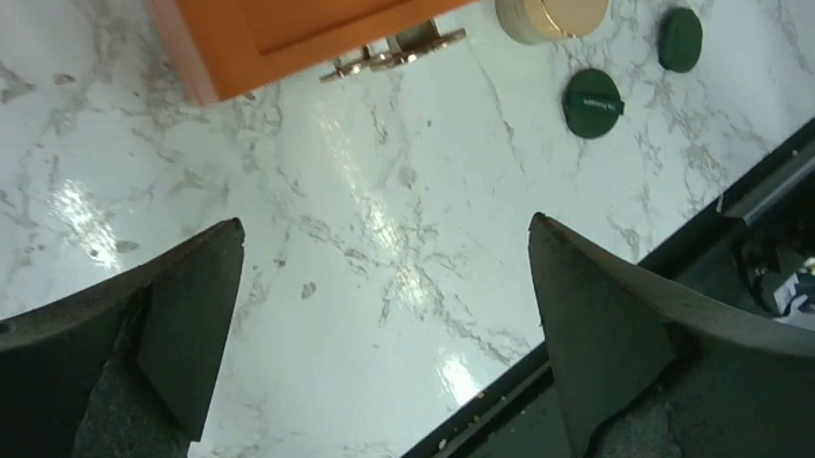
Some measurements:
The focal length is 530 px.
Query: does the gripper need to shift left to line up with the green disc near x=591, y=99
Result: No.
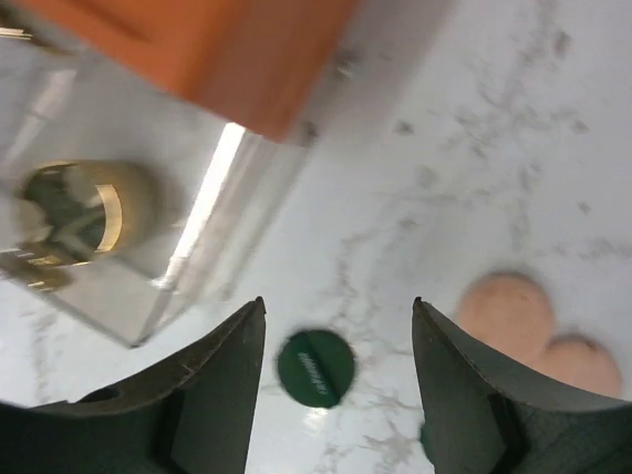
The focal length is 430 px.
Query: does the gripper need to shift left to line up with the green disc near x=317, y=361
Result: Yes.
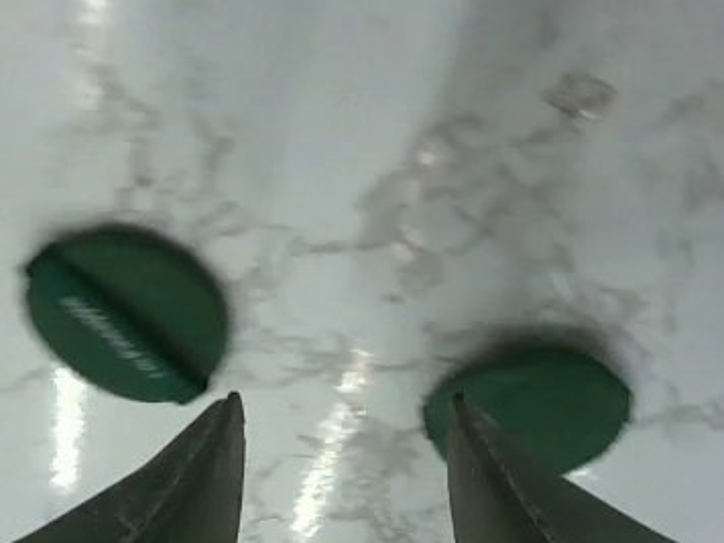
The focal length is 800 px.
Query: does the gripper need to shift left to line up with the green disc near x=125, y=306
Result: Yes.
